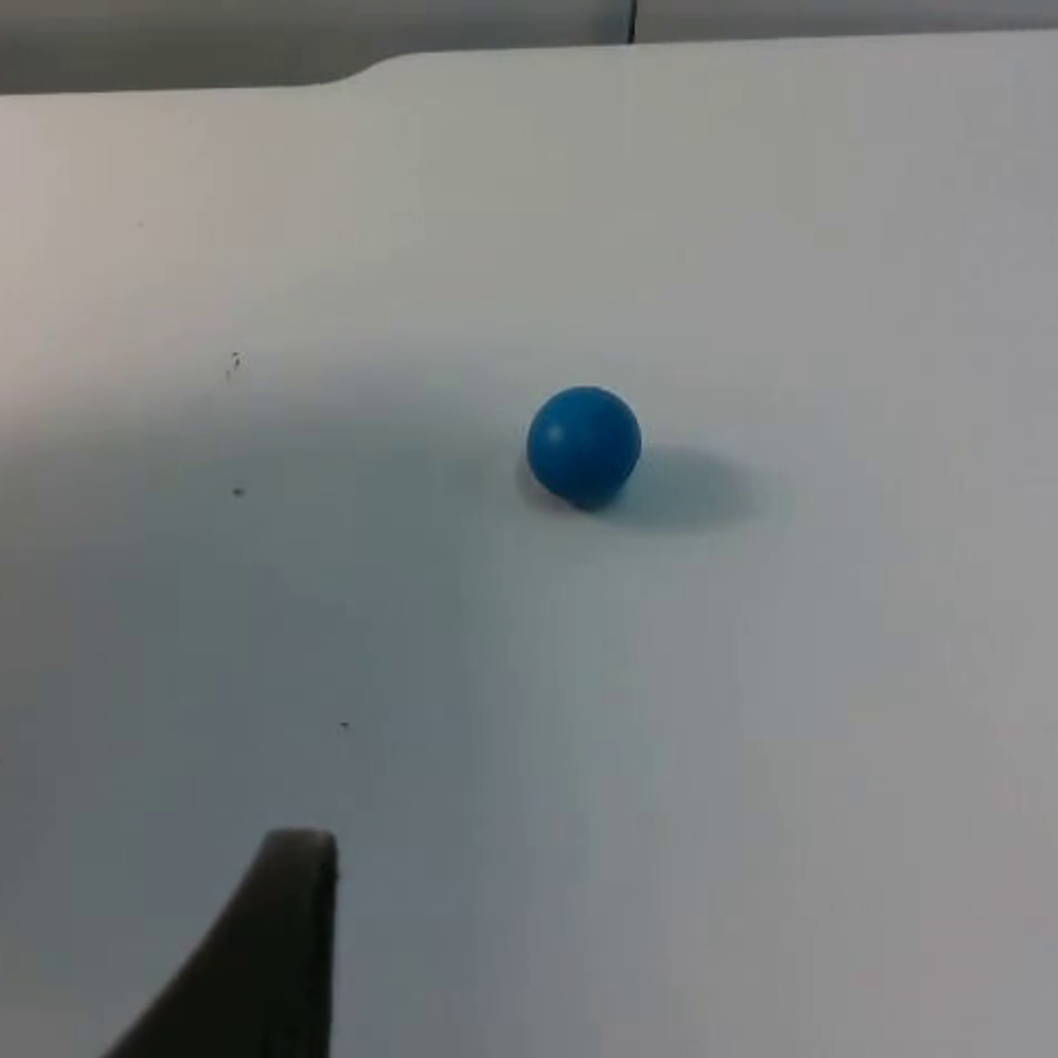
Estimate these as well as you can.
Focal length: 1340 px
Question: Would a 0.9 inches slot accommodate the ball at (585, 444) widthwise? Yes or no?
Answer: No

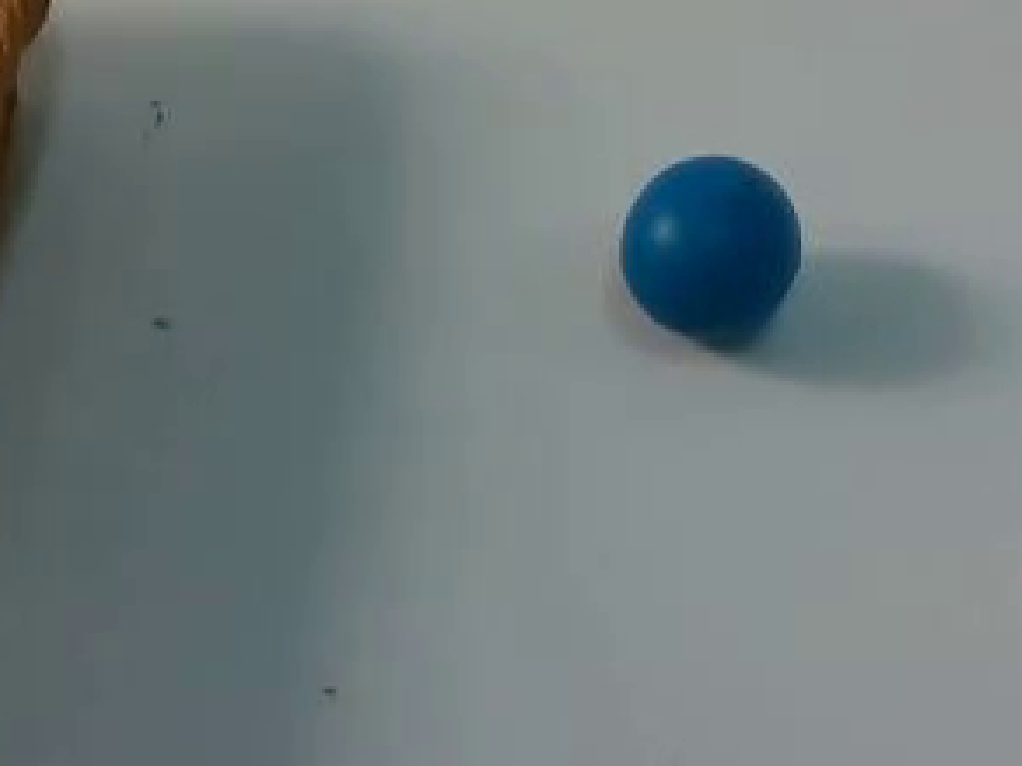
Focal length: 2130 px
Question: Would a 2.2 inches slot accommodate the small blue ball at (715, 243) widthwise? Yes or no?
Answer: Yes

